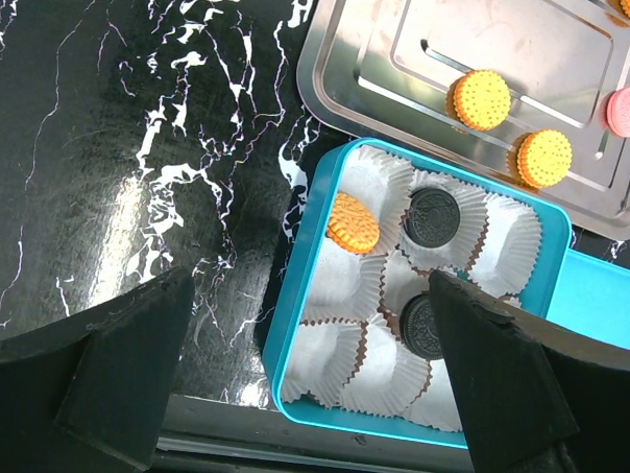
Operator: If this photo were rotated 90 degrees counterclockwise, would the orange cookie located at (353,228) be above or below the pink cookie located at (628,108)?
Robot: below
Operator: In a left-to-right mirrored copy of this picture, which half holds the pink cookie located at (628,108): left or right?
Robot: left
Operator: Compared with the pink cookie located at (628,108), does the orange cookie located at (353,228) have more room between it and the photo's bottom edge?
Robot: no
